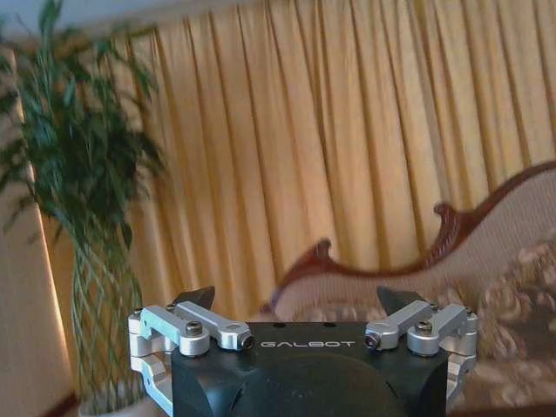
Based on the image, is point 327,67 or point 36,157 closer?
point 36,157

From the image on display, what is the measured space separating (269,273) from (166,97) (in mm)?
1273

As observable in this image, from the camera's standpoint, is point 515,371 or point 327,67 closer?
point 515,371

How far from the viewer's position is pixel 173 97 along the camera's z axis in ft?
7.028

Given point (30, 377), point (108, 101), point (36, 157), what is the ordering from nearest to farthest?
point (36, 157)
point (108, 101)
point (30, 377)

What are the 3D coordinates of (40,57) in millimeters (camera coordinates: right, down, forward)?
(-984, -625, 1425)

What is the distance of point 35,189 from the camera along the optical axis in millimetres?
1414

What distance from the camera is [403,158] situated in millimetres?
2012

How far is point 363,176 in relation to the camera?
2.056 metres

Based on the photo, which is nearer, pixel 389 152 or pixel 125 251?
pixel 125 251

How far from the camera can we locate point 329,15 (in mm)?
2057

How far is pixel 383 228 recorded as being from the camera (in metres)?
2.055

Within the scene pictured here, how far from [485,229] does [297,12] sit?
160.2 centimetres

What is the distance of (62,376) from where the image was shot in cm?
216.6

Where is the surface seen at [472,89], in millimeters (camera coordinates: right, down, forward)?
(1138, -698, 1997)

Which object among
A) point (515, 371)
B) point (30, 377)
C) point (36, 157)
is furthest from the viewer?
point (30, 377)

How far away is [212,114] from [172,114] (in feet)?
0.819

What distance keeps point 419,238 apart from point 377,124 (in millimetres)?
717

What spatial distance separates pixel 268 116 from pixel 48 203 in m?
1.250

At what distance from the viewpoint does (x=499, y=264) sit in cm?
136.1

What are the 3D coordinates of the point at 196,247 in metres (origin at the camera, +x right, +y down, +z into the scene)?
(-0.508, 0.245, 2.143)

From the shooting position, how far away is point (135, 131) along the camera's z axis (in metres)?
1.589

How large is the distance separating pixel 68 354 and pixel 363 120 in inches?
94.61
